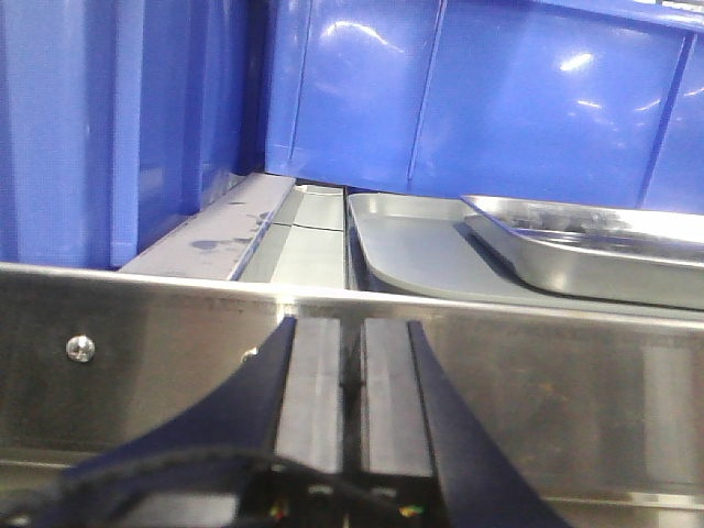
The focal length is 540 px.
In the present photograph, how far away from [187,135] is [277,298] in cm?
15.3

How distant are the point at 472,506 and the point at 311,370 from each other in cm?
3.8

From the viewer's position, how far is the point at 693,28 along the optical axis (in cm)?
44.2

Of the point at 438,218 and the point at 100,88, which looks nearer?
the point at 100,88

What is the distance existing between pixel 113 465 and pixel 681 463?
0.674ft

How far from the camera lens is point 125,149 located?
20.8 centimetres

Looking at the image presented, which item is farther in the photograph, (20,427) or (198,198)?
(198,198)

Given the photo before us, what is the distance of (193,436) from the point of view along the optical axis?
7.3 cm

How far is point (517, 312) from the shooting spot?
19.0 centimetres

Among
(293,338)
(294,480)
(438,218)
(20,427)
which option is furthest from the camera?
(438,218)

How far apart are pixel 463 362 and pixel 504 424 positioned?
25 mm

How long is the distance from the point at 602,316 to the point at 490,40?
317 millimetres

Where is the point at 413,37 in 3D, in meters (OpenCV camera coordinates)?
(0.059, -0.164, 0.441)

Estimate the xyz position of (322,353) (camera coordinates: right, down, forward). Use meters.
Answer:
(-0.003, 0.021, 0.101)

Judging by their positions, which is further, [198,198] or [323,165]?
[323,165]

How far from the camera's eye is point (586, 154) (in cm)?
48.5

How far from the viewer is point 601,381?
0.19m

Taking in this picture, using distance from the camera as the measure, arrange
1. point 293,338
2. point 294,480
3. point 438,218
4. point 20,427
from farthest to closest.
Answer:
point 438,218 → point 20,427 → point 293,338 → point 294,480

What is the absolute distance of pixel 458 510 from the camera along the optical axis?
0.211ft

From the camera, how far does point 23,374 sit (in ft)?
0.57

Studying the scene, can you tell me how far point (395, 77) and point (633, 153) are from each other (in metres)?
0.23

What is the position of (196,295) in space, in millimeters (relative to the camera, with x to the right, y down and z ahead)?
(-48, 18, 180)

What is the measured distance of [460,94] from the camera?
456 mm
